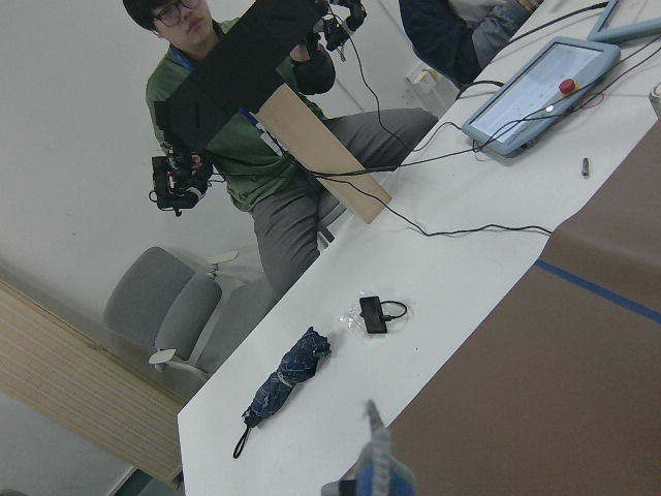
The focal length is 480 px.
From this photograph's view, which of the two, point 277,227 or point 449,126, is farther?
point 277,227

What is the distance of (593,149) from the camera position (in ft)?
3.143

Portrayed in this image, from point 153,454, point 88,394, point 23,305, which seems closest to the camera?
point 23,305

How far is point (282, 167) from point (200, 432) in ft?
2.702

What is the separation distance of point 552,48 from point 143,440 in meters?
2.332

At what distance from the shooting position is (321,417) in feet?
3.043

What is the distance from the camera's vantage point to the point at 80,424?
7.306 feet

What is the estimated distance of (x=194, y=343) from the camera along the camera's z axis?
2209mm

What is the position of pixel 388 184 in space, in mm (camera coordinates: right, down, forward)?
(173, -198, 1433)

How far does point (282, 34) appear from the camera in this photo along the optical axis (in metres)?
0.937

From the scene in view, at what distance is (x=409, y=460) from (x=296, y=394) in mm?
443

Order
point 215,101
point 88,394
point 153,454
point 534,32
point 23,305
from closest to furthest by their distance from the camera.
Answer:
point 215,101
point 534,32
point 23,305
point 88,394
point 153,454

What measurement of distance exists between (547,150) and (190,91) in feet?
2.506

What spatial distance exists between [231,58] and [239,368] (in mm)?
749

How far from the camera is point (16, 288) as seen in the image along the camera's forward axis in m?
2.076

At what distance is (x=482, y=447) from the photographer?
0.566 metres

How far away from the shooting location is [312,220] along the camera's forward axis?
150.4cm

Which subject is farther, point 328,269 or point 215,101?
point 328,269

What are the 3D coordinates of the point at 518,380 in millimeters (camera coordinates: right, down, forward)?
(235, 163, 602)

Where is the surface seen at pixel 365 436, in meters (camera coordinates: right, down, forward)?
(0.059, 0.321, 0.830)

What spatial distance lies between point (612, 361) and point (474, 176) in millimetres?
718

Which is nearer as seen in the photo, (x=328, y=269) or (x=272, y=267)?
(x=328, y=269)

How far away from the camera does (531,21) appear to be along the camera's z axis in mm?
1487
